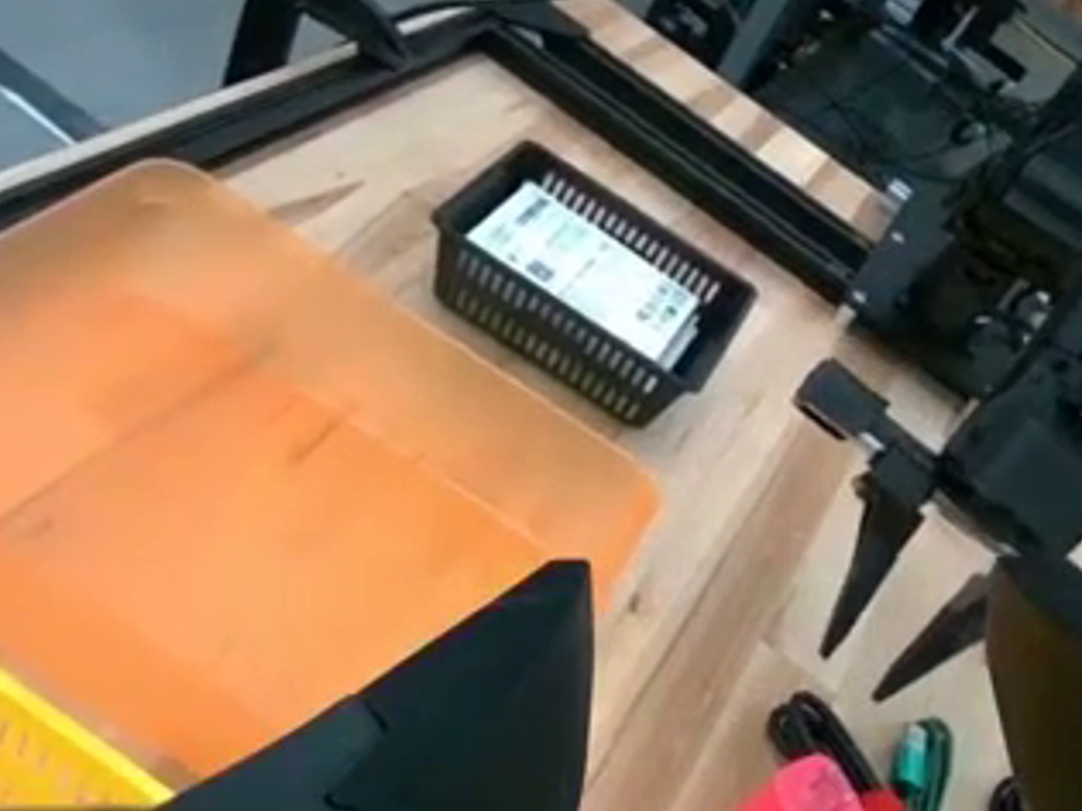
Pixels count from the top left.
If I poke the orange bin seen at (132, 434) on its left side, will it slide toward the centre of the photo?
yes

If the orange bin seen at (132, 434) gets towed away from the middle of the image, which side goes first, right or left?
left

